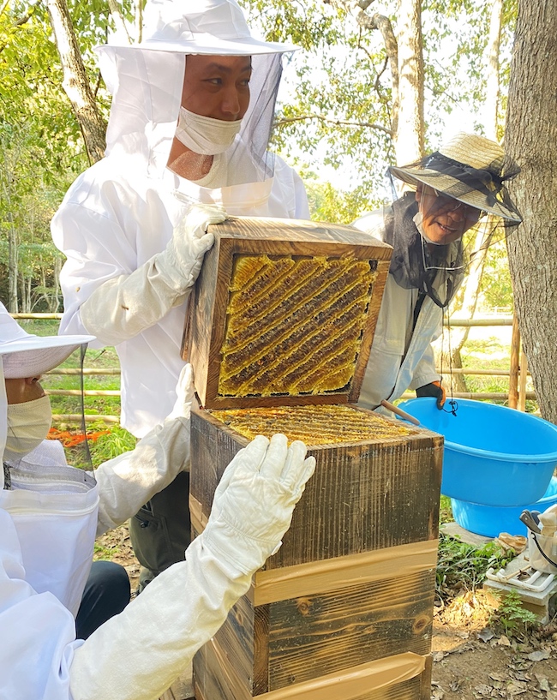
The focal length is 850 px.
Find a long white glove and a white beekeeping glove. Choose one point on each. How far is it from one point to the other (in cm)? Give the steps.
Long white glove: pixel (146, 462), depth: about 180.6 cm
White beekeeping glove: pixel (152, 281), depth: about 170.7 cm
Offset in the image plane: about 37.6 cm
Depth offset = 180.6 - 170.7 = 9.9 cm
Distance = sqrt(offset in the image plane^2 + depth offset^2) = sqrt(37.6^2 + 9.9^2) = 38.9 cm
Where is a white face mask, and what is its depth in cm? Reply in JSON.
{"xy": [206, 133], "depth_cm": 192.5}
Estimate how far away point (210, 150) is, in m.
1.94
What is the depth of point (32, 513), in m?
1.56
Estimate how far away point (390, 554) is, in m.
1.46
